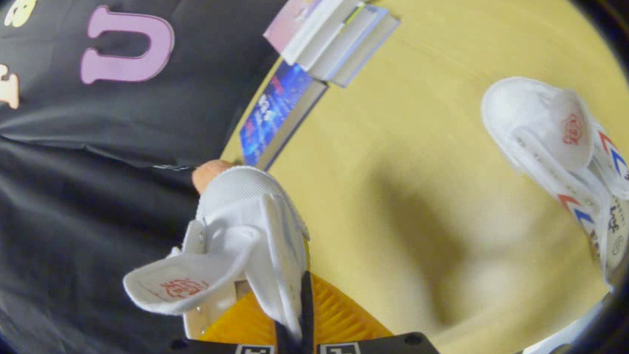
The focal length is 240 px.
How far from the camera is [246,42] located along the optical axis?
62.4 centimetres

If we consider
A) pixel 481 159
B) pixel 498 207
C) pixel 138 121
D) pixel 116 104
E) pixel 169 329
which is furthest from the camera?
pixel 138 121

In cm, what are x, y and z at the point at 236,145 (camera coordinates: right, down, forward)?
(-23.9, -11.3, 72.4)

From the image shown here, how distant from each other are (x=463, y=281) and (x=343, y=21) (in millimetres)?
405

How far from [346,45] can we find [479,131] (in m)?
0.244

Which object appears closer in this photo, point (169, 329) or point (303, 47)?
point (303, 47)

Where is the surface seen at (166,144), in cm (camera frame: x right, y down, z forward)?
(-56.2, -15.0, 80.9)

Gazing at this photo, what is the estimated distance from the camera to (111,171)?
69.5cm

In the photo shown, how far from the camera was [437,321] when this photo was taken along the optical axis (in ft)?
0.603

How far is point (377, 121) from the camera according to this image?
1.037 feet

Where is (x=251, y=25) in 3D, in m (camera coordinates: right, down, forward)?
(-0.175, -0.522, 0.581)

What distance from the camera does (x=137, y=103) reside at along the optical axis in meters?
0.638

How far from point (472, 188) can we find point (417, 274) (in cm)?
11.5

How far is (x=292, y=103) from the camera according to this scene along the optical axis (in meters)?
0.426

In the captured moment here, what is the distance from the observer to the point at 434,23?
254 mm

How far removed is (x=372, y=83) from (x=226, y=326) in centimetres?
36.8

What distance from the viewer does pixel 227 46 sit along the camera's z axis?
617 mm

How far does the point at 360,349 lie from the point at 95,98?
0.968 m

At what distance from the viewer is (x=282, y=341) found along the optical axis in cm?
7.5

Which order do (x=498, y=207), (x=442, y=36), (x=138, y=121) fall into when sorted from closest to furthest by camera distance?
(x=498, y=207), (x=442, y=36), (x=138, y=121)

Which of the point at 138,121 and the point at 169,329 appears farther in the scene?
the point at 138,121

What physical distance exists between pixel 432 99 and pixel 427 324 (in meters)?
0.287

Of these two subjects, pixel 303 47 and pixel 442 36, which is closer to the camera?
pixel 442 36
